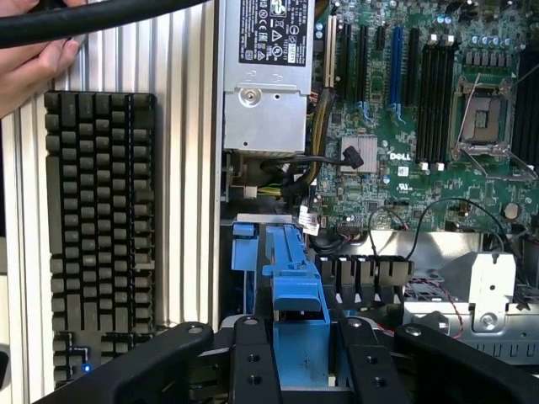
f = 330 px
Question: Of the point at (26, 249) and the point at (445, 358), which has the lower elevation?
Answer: It's the point at (26, 249).

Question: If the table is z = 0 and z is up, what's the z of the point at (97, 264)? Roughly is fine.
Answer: Its height is 1 in.

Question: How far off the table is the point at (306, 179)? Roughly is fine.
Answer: It's 3 in up.

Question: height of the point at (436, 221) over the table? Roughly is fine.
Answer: Its height is 0 in.

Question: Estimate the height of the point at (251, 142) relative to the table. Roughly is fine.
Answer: It's 6 in up.

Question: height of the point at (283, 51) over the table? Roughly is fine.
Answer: It's 6 in up.

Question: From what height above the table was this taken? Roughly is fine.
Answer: The camera is at 17 in.

